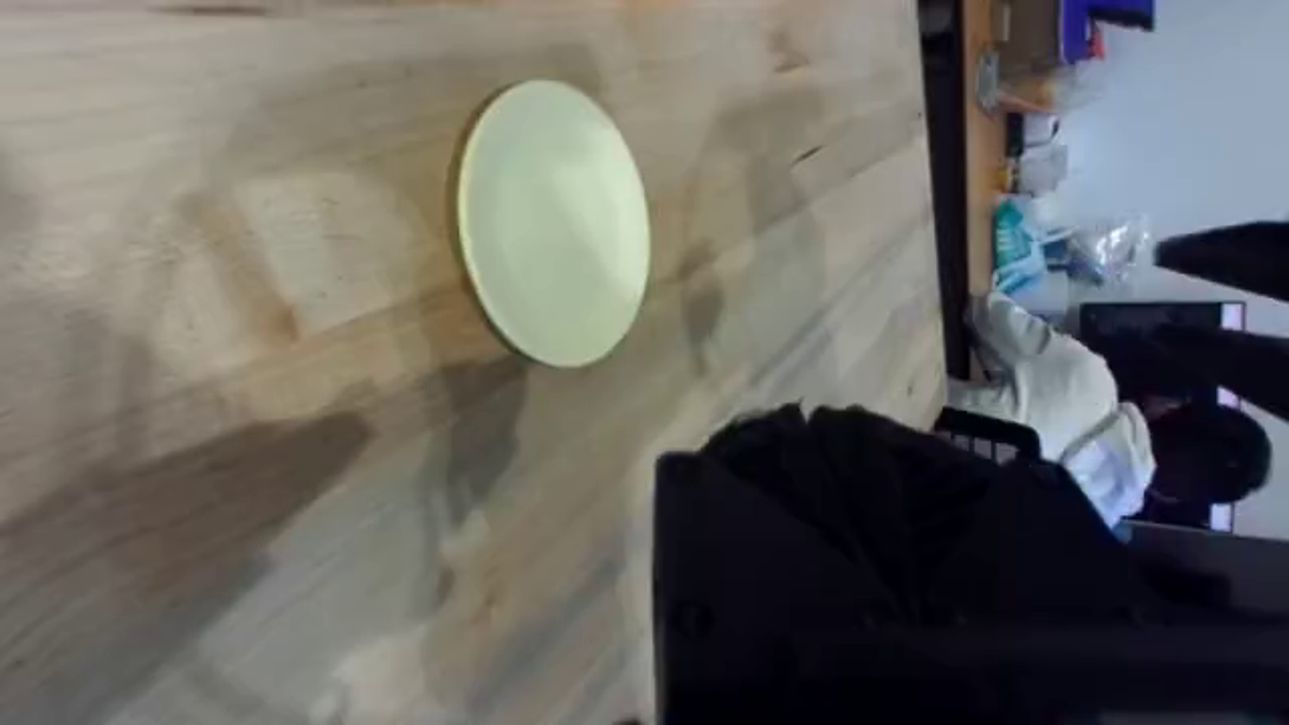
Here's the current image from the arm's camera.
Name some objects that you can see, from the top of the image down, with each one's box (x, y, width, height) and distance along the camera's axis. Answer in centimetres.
clear plastic bag: [1051, 58, 61, 57]; 194.9 cm
pale yellow plate: [457, 81, 194, 286]; 29.8 cm
teal plastic package: [993, 197, 54, 97]; 192.4 cm
clear plastic bag: [1069, 218, 81, 68]; 201.8 cm

